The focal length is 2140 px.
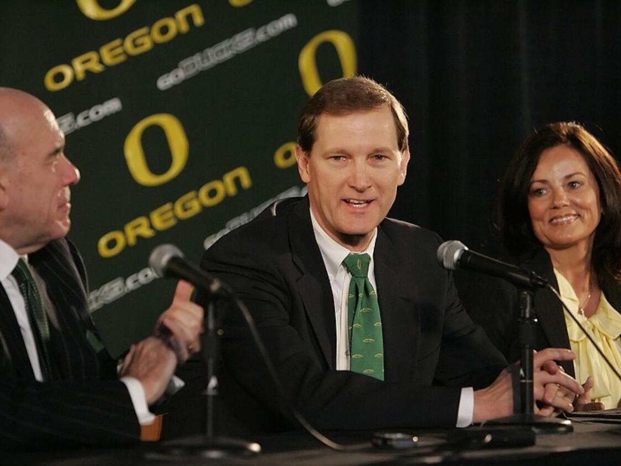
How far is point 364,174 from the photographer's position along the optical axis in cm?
617

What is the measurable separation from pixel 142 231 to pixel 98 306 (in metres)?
0.38

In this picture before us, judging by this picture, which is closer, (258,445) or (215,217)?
(258,445)

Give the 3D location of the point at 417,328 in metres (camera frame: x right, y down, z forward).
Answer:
(0.31, 0.28, 6.18)

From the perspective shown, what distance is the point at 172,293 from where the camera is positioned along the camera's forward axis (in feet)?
30.5

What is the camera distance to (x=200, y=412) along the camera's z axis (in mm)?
5903

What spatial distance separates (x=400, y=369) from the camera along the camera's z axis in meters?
6.05

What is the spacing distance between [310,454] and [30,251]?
130 cm

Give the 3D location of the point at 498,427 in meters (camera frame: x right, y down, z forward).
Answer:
(0.43, 0.44, 4.88)

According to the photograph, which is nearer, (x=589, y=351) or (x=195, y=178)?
(x=589, y=351)

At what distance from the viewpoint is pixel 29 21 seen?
29.9ft

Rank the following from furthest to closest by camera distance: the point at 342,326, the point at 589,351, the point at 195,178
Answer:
the point at 195,178, the point at 589,351, the point at 342,326

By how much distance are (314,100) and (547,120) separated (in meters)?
4.04

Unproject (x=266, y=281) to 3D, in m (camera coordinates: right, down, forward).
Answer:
(-0.12, 0.13, 5.90)

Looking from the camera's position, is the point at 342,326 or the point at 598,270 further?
the point at 598,270

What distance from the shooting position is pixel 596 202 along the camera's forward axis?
8.31m

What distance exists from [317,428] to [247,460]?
1309 mm

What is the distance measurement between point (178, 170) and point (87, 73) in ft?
1.96

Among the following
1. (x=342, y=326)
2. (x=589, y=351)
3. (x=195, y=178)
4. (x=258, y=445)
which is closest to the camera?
(x=258, y=445)

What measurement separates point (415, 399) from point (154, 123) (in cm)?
421

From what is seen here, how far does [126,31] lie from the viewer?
30.6 ft

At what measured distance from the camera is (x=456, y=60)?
10015 millimetres

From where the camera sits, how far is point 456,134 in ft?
33.0
